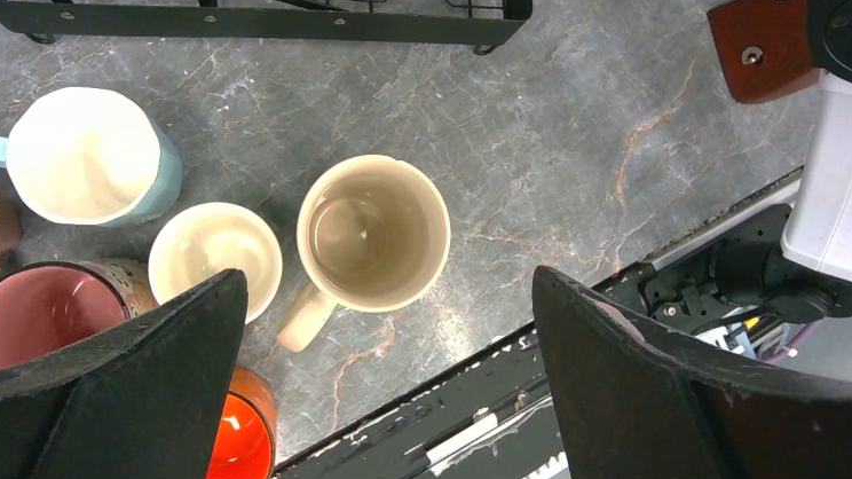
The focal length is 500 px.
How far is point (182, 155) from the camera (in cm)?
40.6
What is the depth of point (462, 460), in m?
0.435
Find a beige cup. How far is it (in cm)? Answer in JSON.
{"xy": [373, 219], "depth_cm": 42.5}
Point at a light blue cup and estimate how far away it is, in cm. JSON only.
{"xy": [87, 156], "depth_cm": 36.4}
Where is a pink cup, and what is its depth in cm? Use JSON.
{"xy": [60, 301], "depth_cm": 36.3}
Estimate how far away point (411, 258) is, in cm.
34.6
